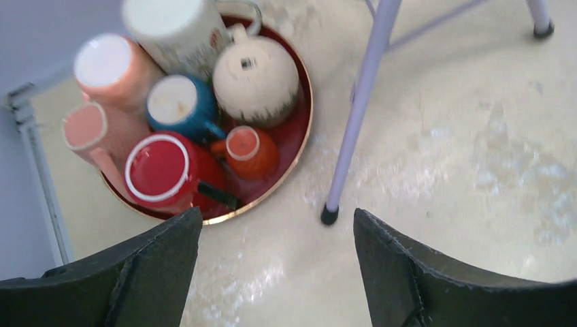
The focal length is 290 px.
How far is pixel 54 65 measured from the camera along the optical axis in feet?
1.510

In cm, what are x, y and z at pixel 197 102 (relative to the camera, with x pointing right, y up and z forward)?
(-11.0, 7.3, 33.6)

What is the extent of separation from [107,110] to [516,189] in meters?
0.465

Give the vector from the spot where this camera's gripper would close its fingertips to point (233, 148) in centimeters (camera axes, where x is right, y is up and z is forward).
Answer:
(-5.9, 4.4, 17.8)

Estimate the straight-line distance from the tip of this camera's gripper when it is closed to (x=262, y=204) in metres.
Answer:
0.221

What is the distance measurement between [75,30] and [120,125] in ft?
0.792

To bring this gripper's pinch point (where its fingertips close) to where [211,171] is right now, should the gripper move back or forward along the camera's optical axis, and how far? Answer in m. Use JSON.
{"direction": "forward", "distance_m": 0.181}

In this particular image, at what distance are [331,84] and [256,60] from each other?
0.417ft

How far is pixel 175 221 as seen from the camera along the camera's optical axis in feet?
0.385

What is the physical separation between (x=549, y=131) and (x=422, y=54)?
18.0 centimetres

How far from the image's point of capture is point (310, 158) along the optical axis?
0.375 m

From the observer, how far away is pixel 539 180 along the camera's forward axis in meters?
0.339

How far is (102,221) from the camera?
0.381 m

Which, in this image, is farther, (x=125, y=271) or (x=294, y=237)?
(x=294, y=237)

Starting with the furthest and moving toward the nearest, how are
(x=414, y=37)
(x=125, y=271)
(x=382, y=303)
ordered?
(x=414, y=37)
(x=382, y=303)
(x=125, y=271)

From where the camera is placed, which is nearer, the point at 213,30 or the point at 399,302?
the point at 399,302

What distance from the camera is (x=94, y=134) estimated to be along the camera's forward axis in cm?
29.5

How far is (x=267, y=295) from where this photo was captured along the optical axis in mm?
337

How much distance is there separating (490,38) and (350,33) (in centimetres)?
18.8

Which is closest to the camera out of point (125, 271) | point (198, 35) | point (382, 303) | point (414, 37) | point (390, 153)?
point (125, 271)

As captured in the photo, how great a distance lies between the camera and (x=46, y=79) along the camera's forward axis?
18.22 inches

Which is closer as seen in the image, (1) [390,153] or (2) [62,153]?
(1) [390,153]

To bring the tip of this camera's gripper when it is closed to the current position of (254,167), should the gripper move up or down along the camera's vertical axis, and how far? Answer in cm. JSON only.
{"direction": "up", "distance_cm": 2.3}

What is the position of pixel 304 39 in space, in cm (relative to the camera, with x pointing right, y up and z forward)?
(1.6, 18.2, 42.2)

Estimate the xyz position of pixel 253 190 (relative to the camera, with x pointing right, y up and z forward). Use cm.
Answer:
(-5.0, -3.1, 36.8)

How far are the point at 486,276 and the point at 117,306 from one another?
0.091 metres

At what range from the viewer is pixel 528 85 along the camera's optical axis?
0.370m
